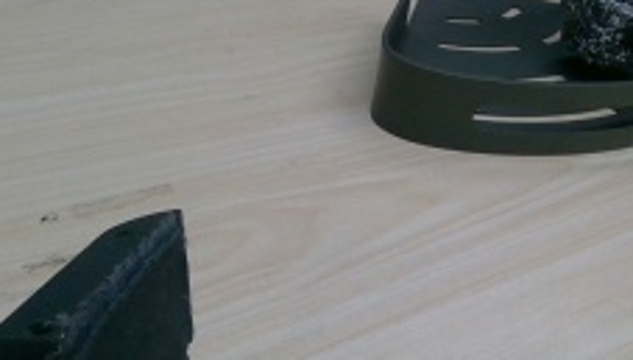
(1) Estimate depth: the scourer. Don't guess: give 'can't see it' if it isn't shown.
Solution: 33 cm
(2) Depth of the spot at (x=400, y=90) from the viewer?
Solution: 29 cm
(3) Is the tray near (x=534, y=124) less than 20 cm from the camera? Don't guess: give 'can't see it' if it isn't shown.
Solution: No
